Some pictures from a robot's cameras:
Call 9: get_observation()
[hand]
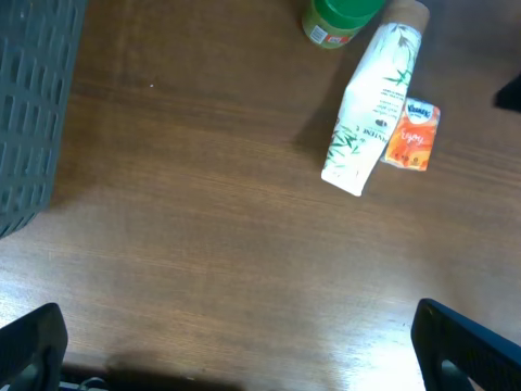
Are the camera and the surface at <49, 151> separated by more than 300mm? Yes
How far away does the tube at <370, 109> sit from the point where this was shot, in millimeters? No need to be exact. 396
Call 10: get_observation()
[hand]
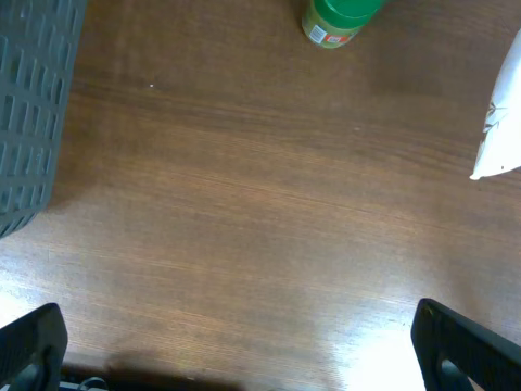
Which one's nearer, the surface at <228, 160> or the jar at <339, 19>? jar at <339, 19>
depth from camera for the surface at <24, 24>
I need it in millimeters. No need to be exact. 262
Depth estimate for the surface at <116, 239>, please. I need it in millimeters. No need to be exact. 412
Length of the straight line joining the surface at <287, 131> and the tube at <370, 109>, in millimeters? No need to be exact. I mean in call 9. 95
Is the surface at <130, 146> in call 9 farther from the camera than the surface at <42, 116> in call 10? Yes
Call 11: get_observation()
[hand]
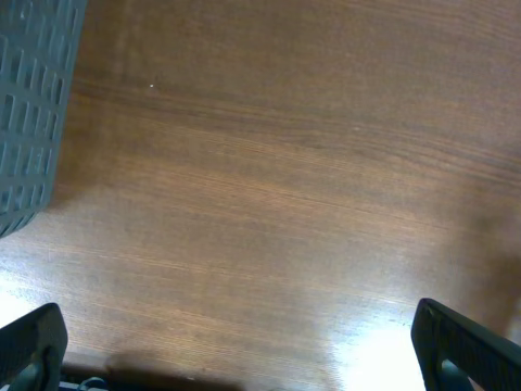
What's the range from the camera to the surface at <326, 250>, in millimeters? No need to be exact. 434
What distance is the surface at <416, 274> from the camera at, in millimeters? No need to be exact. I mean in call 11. 446
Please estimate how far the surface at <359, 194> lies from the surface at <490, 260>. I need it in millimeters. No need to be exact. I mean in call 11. 189
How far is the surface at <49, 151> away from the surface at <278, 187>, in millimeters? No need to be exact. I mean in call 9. 258
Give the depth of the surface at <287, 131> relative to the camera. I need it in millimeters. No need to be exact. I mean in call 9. 421
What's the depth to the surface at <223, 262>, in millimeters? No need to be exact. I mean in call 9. 421
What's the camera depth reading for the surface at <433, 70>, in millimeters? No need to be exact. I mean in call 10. 436
